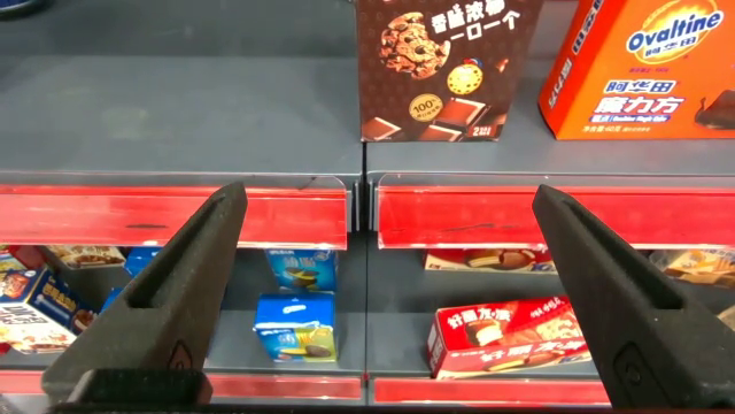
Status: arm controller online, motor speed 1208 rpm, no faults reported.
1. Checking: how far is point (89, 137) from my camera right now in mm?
251 mm
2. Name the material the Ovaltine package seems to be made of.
Thin cardboard
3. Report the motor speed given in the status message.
The motor speed is 1208 rpm.
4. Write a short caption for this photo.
A robot gripper reaches toward store shelves stocked with packaged snacks.
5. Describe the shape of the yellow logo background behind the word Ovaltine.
Oval
